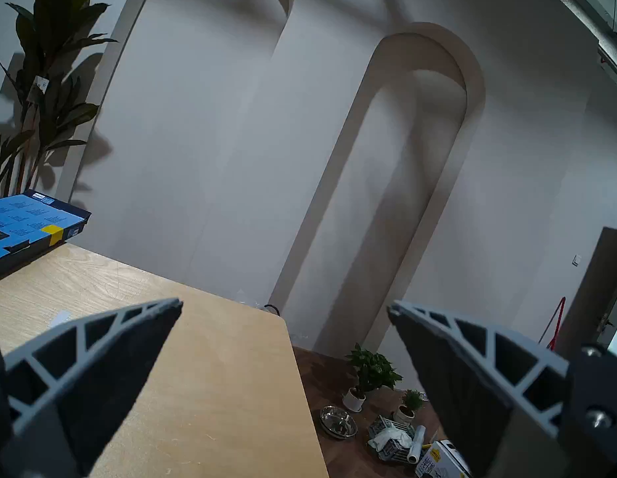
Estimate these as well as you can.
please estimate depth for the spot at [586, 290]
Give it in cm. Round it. 278
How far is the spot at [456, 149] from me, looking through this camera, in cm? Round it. 205
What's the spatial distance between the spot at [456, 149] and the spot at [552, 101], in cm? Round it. 81
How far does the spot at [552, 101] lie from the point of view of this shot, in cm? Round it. 199
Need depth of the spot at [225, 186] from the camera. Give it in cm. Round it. 167
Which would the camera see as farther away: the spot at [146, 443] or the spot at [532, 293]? spot at [532, 293]
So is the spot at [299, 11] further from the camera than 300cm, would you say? No.
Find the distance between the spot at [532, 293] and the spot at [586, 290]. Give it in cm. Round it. 76
